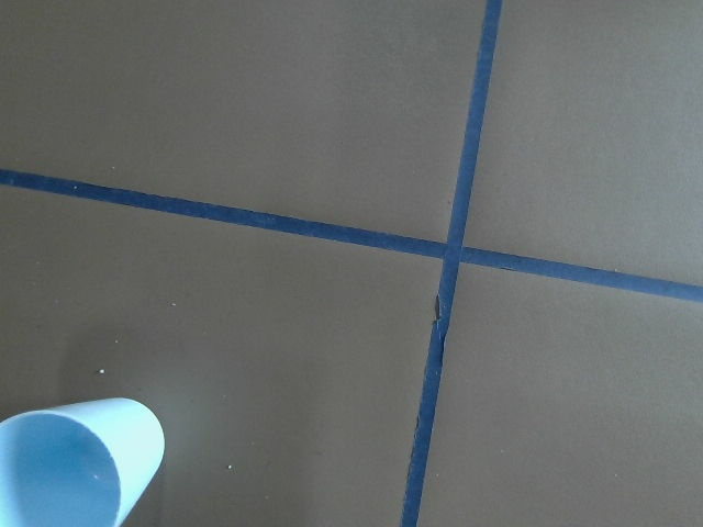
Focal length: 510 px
- How far away from the viewer does point <387, 148> sit? In m, please. Digits only.
= 0.324
- is the camera less than 0.2 m away from point <331, 168>
Reply YES or NO.
= NO
- What's the z-distance of point <610, 471> from the camera? In m, please. Digits only.
= 0.315
- Could you estimate how far point <225, 504> is from the camera? In m, please. Digits only.
= 0.313
- For this image, determine the depth of point <307, 272>. In m, please. Digits only.
= 0.320
